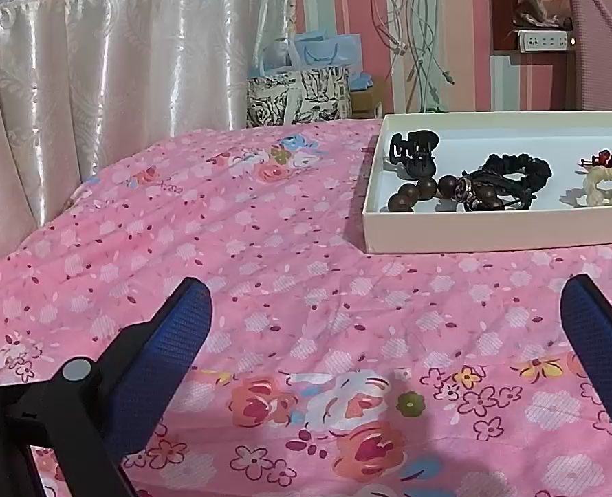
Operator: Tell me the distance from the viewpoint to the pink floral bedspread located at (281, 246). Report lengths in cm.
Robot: 32.6 centimeters.
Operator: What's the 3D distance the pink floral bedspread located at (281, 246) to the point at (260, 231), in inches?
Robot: 1.1 inches.
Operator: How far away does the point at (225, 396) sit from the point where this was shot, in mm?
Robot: 208 millimeters.
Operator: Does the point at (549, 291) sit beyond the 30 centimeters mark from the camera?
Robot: Nope.
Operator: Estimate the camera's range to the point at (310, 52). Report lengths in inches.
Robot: 40.9 inches.
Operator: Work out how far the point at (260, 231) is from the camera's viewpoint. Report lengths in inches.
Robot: 13.6 inches.
